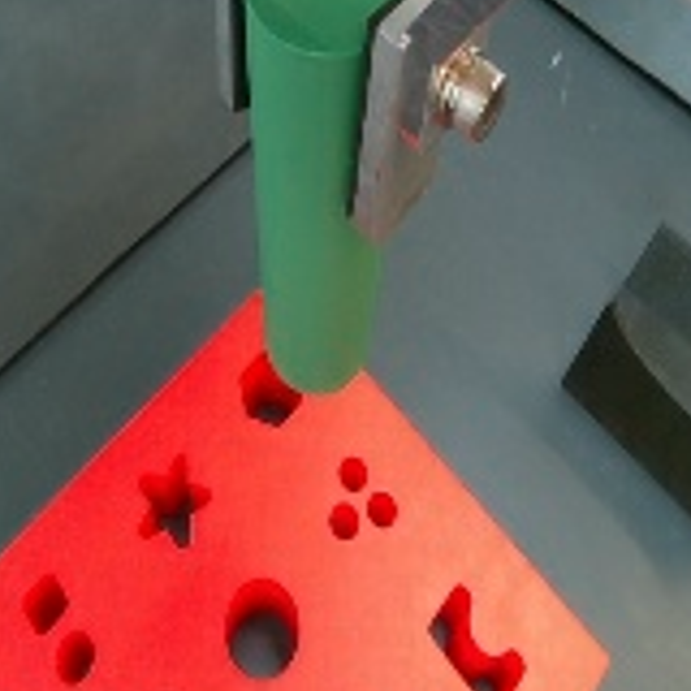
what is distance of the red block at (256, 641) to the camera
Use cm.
Around 36.0 centimetres.
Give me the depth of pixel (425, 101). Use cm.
Pixel (425, 101) sits about 11.1 centimetres away.
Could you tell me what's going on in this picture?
A gripper is holding a green cylinder above a red board with variously shaped holes, on a grey surface.
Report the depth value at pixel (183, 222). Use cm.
46.2 centimetres or so.
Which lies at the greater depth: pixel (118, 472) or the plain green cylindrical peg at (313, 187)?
It would be pixel (118, 472).
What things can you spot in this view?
Green cylinder, red board with holes, metal gripper, dark block
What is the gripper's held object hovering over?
A corner of the red board
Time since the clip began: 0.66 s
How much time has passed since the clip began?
0.66 s
